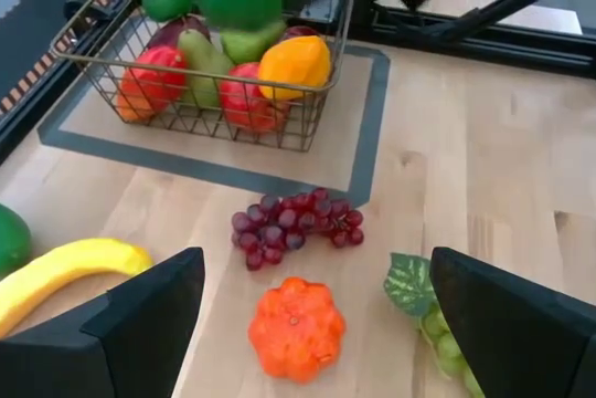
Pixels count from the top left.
So in this shot, is the orange pumpkin at <297, 327> right or left of the banana at <98, 254>?
right
Hey, in this wrist-cam shot, is the orange pumpkin at <297, 327> down or up from the banana at <98, 254>?
down
